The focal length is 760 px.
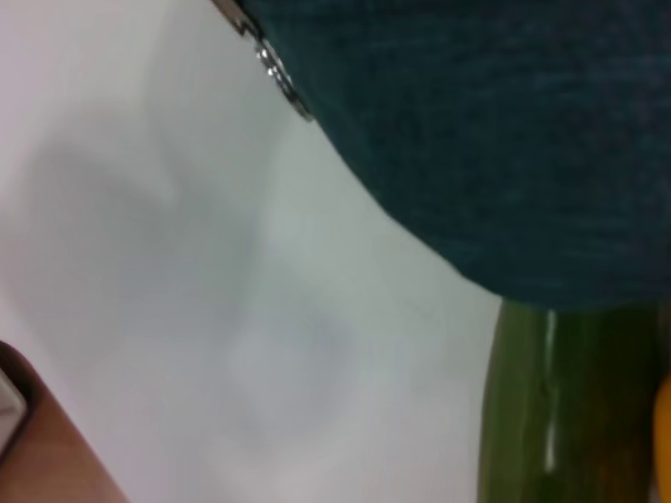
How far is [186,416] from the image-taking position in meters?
0.324

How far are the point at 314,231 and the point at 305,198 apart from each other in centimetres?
1.3

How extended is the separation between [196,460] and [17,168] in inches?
6.50

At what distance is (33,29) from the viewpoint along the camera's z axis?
368mm

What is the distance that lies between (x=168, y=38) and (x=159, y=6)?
1.5cm

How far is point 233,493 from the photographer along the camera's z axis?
0.312 metres

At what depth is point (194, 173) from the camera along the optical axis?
32.3 cm

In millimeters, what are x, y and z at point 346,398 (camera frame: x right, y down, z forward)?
(4, 56, 289)

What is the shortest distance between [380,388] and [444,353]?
1.14 inches

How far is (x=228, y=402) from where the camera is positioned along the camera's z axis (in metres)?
0.314

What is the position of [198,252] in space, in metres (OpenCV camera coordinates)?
(-0.057, 0.000, 0.322)

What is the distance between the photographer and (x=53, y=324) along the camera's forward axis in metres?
0.360

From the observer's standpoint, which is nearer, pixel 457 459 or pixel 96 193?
pixel 457 459

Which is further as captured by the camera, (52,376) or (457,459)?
(52,376)

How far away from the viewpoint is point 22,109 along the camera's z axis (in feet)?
1.218

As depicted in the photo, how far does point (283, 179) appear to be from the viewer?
0.993 feet

